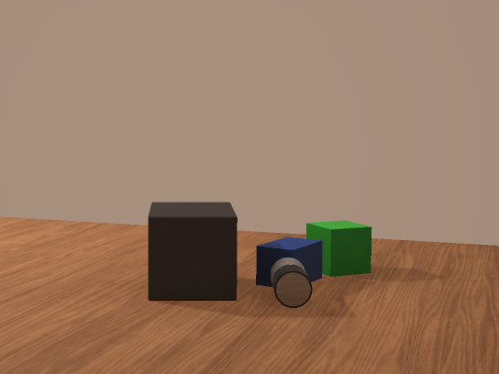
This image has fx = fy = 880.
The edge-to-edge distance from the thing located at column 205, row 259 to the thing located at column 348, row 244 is 3 inches.
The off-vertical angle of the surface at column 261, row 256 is 0 degrees.
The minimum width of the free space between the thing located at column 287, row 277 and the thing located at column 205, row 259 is 1 inch.
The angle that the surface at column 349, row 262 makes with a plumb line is 0 degrees.
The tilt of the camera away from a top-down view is 84 degrees.
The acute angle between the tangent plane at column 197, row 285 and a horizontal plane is 90 degrees.
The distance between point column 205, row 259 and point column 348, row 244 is 6 inches.
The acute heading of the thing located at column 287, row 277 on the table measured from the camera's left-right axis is 88 degrees.
